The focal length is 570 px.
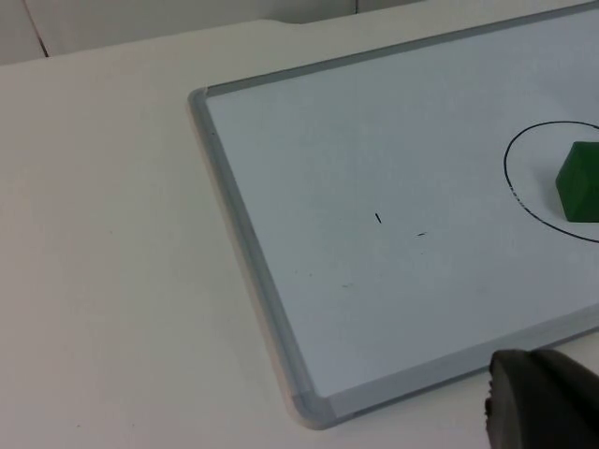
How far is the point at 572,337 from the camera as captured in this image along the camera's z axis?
423mm

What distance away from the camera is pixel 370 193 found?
0.516m

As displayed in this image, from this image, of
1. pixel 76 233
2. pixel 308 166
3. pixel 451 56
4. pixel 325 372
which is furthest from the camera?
pixel 451 56

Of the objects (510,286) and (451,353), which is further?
(510,286)

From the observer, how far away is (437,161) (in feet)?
1.779

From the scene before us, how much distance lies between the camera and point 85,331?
432 mm

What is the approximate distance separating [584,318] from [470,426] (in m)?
0.129

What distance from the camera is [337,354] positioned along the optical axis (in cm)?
41.4

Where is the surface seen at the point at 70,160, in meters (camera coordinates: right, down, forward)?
(-0.223, -0.071, 0.554)

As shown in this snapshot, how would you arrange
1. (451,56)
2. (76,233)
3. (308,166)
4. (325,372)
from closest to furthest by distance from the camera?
(325,372), (76,233), (308,166), (451,56)

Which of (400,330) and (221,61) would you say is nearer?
(400,330)

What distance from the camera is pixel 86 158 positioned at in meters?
0.555

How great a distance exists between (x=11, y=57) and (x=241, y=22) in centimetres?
26.9

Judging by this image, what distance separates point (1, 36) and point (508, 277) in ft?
1.931

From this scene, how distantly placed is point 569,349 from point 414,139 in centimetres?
24.2

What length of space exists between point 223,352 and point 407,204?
208mm

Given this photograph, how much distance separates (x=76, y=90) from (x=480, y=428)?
52.1 centimetres

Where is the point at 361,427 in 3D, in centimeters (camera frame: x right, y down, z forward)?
(3.9, 12.8, 38.3)

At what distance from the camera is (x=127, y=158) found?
55.5cm

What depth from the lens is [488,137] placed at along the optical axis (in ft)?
1.844

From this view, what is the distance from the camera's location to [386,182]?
52.5 centimetres

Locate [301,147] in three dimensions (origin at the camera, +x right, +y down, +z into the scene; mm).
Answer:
(-1, -85, 557)

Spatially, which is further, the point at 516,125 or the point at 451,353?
the point at 516,125
